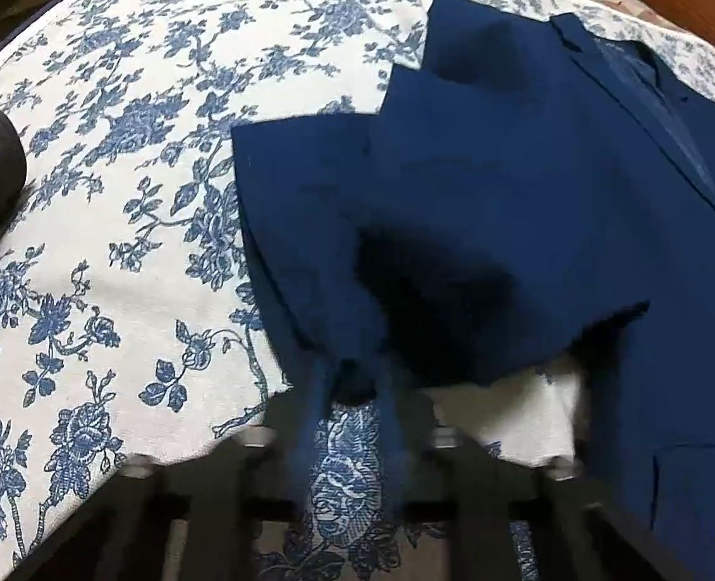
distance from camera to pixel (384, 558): 9 cm
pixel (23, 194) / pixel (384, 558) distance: 22 cm
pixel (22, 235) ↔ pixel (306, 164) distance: 14 cm
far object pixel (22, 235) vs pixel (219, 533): Pixel (22, 235)
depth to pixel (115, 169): 15 cm
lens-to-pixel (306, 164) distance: 16 cm
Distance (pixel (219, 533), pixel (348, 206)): 12 cm
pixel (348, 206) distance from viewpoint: 14 cm
